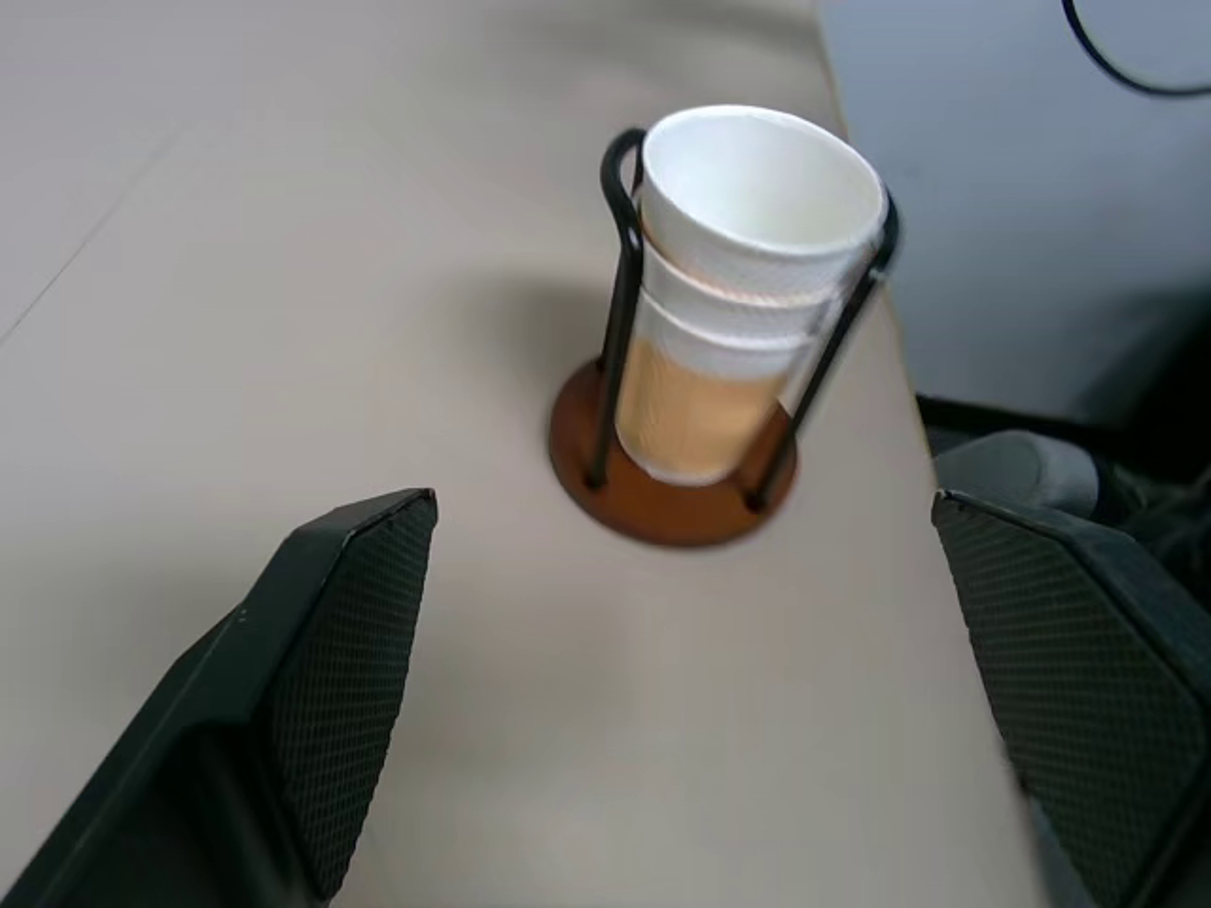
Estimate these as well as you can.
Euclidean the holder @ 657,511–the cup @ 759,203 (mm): 119
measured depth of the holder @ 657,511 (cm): 29
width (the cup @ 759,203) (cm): 7
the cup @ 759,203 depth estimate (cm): 24
